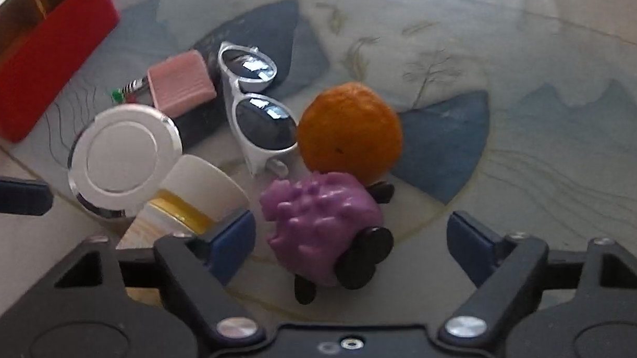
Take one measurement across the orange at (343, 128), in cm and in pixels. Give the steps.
Physical size ≈ 5.4 cm
Opposite edges: (301, 116), (402, 146)
Size in the image = √((402 − 301)² + (146 − 116)²) = 105 px
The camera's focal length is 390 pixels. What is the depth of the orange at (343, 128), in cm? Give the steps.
Depth = focal length × physical size / size in the image = 390 × 5.4 / 105 = 20.1 cm
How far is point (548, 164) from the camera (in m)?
0.218
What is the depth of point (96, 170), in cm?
18.8
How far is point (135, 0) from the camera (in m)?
0.378
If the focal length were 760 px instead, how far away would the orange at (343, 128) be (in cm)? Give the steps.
Depth = focal length × physical size / size in the image = 760 × 5.4 / 105 = 39.1 cm
